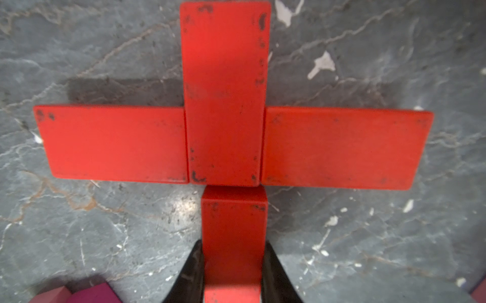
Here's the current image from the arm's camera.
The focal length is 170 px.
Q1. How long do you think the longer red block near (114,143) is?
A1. 5.9 centimeters

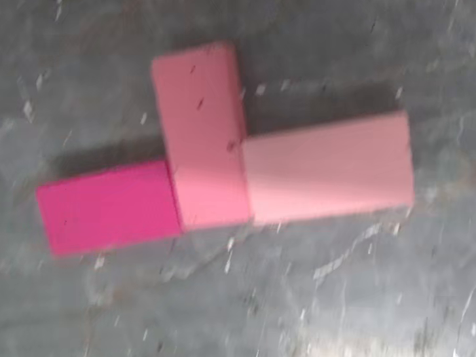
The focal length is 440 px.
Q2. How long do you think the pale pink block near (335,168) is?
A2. 5.9 centimeters

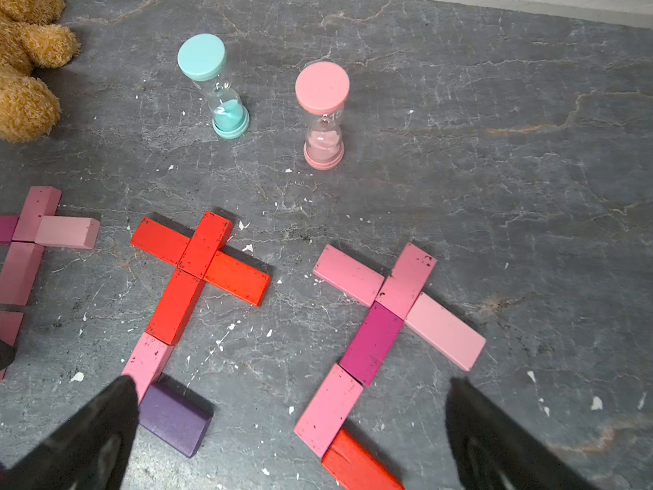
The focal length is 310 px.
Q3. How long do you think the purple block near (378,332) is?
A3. 6.0 centimeters

